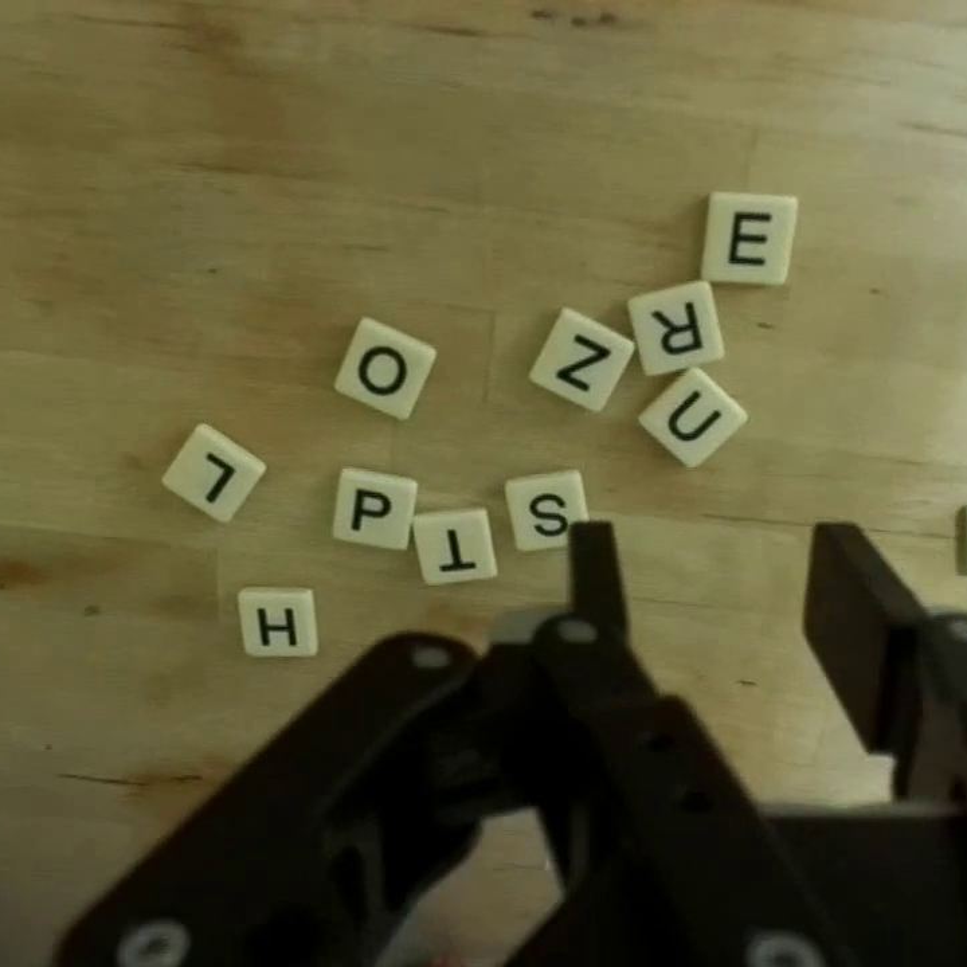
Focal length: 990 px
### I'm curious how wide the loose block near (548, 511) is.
About 19 millimetres.

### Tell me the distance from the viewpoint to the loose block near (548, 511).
About 241 millimetres.

